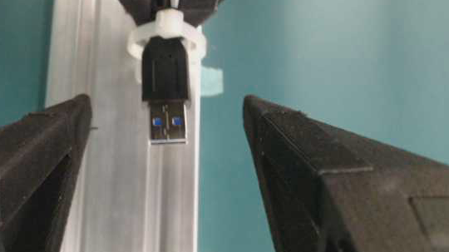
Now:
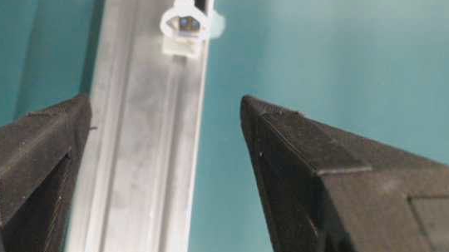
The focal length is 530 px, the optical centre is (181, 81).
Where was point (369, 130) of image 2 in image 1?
out of view
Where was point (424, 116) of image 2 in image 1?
out of view
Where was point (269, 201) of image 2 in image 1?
on the gripper
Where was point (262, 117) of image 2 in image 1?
on the gripper
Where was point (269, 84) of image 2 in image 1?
out of view
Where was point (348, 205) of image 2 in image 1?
on the gripper
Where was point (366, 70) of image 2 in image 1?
out of view
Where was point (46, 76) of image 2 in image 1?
out of view
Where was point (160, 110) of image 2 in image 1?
out of view
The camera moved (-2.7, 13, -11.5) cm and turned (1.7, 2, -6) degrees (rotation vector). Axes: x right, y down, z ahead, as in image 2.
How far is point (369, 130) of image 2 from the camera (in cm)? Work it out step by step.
In image 1: out of view, so can't triangulate
Depth by eye ≈ 31.3 cm
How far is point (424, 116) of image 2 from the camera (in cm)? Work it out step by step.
In image 1: out of view, so can't triangulate
Depth by eye ≈ 31.9 cm
